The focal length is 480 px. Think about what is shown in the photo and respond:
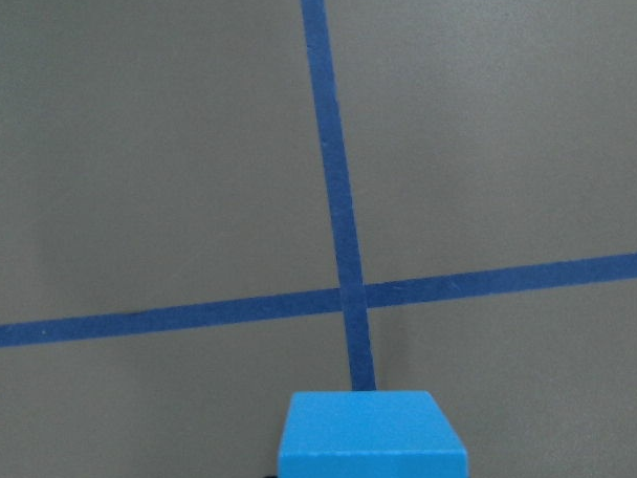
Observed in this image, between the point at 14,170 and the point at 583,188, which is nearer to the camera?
the point at 583,188

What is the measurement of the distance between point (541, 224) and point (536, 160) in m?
0.026

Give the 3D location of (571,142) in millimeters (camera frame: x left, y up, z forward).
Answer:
(-102, 39, 193)

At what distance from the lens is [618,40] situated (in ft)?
0.630

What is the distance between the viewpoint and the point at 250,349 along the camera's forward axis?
20.5 centimetres

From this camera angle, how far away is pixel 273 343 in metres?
0.204

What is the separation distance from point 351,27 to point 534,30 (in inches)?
2.94

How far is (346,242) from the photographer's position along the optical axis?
20.2 cm

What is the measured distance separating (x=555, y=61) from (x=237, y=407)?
0.194 metres

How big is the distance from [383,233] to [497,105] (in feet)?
0.228

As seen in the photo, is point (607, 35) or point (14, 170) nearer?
point (607, 35)

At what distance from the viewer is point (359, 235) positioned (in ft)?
0.660

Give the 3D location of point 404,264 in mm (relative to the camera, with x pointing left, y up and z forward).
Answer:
(-36, -11, 199)

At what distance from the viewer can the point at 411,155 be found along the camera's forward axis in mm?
200

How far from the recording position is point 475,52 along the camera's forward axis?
0.198 meters

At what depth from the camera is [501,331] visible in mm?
195

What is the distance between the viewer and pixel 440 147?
19.8 centimetres

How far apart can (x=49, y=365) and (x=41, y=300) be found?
0.094 ft

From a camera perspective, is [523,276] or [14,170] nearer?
[523,276]

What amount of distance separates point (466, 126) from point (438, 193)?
0.098ft

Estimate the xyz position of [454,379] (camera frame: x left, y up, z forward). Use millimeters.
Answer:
(-55, -57, 197)
